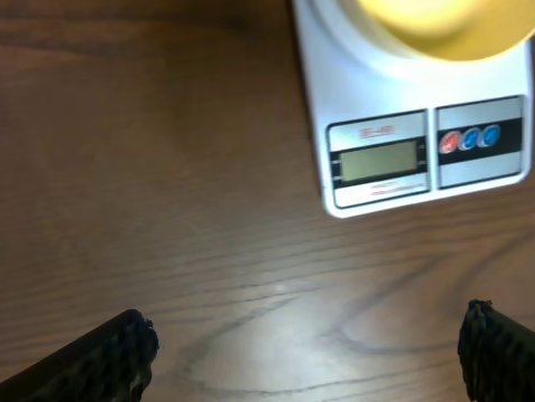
Left/right offset of the scale at (417, 156) with respect to the end effector? It's 7.2 cm to the right.
